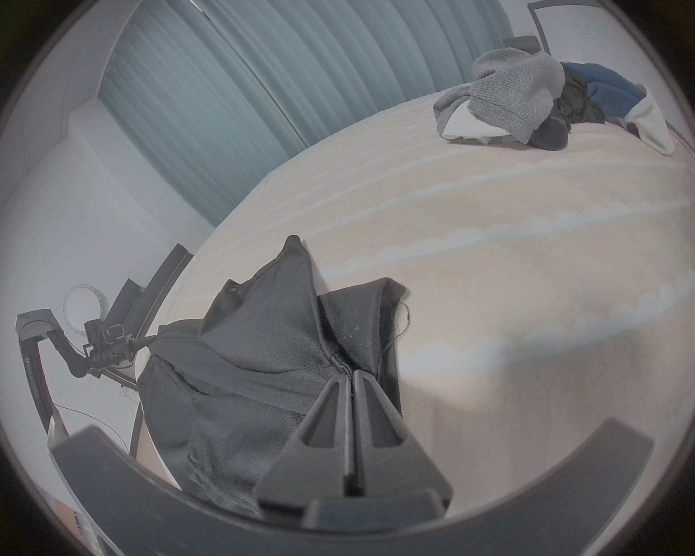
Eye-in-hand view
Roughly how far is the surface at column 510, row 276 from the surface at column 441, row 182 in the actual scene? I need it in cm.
12.5
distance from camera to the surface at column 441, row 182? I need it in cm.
16.6
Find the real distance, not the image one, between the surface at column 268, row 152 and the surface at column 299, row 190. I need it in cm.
133.0
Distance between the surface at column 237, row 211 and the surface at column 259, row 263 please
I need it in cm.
72.9
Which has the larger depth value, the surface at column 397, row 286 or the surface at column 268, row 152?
surface at column 268, row 152
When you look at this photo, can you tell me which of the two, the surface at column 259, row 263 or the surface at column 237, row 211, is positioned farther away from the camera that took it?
surface at column 237, row 211
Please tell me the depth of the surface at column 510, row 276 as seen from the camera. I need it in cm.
8.7
